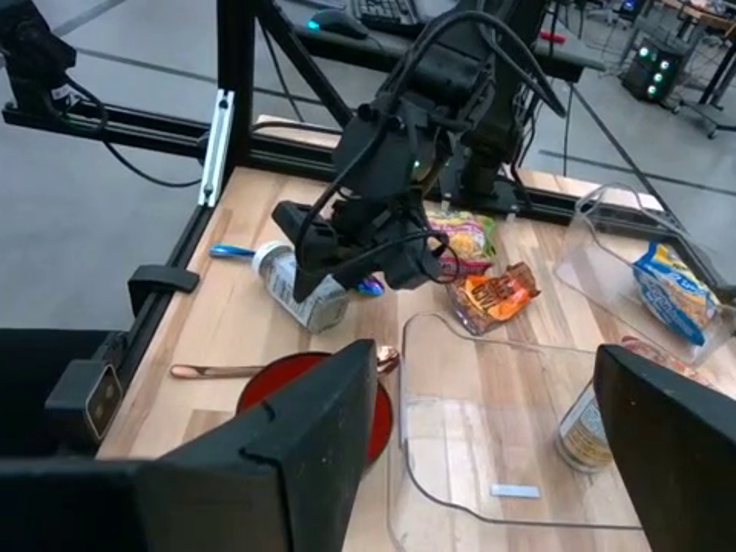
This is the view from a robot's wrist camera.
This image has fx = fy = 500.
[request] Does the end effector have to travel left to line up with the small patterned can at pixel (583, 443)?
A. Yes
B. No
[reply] B. No
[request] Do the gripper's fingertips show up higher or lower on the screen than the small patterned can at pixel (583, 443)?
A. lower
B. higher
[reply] B. higher
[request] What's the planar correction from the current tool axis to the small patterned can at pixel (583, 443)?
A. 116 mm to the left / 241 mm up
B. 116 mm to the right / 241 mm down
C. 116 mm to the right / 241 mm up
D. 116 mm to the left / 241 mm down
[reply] B. 116 mm to the right / 241 mm down
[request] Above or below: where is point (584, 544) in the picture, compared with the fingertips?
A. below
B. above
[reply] A. below
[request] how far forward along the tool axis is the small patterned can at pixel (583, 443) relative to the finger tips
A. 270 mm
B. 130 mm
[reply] A. 270 mm
